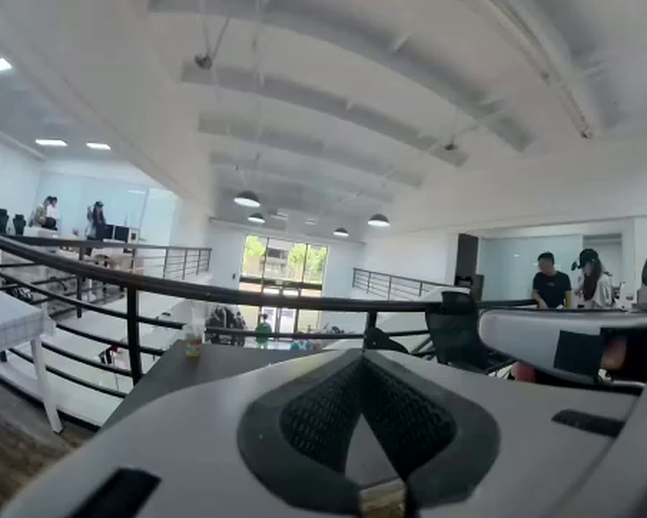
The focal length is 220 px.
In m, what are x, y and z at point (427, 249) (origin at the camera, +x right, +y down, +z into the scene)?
(2.734, -0.229, 5.310)

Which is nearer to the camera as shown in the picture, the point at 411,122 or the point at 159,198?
the point at 411,122

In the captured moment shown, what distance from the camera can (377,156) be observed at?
4857 millimetres

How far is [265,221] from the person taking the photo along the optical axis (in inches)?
294.38

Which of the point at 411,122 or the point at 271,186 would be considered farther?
the point at 271,186

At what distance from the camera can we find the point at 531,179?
105.40 inches

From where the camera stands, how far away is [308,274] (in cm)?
776.1

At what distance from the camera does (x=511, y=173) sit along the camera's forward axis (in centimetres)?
307.5

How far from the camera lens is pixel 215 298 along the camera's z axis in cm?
114.3

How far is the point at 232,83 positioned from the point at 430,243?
553.6 centimetres

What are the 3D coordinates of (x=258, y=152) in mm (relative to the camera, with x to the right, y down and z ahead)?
(-1703, -2647, 5107)

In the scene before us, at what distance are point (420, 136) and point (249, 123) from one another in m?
3.614

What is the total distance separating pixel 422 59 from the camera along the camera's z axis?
1.888m

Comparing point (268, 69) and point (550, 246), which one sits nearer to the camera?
point (268, 69)

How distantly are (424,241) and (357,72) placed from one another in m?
4.391

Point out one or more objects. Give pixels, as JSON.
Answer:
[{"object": "black railing", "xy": [113, 276]}]

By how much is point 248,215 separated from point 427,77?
6662mm

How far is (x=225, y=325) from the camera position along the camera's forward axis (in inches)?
291.83
